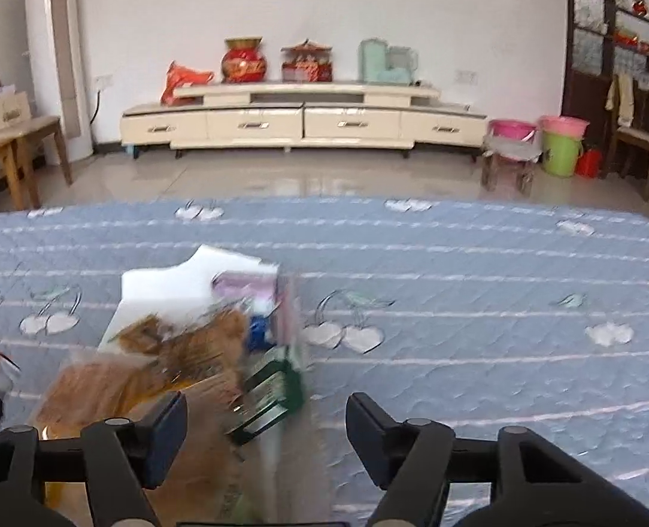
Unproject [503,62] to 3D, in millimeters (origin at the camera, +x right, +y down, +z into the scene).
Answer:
(1241, -1377, 2684)

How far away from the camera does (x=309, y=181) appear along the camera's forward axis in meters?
2.323

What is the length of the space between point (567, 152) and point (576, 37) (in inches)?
36.34

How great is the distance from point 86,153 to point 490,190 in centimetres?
253.0

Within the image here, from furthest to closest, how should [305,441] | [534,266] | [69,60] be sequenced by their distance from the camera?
[69,60] > [534,266] > [305,441]

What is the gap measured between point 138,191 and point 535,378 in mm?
2208

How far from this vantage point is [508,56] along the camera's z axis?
8.743ft

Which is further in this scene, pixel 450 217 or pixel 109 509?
pixel 450 217

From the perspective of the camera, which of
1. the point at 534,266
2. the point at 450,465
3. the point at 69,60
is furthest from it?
the point at 69,60

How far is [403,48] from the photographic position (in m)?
2.607

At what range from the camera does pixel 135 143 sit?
2.609m

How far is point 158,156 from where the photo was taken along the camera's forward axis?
2737 millimetres

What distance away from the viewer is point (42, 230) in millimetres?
533

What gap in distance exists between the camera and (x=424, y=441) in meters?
0.089

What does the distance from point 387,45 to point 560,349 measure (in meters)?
2.718

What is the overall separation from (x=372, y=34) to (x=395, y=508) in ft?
9.687

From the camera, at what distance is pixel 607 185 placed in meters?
2.667

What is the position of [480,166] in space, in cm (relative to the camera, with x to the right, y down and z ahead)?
(98.4, -61.7, 268.3)

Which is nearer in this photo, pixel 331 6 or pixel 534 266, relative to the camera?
pixel 534 266

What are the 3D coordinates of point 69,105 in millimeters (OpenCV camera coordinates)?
(-1576, -1054, 2414)

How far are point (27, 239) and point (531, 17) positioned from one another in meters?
3.213

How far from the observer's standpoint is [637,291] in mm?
446

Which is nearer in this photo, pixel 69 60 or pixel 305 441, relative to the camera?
pixel 305 441
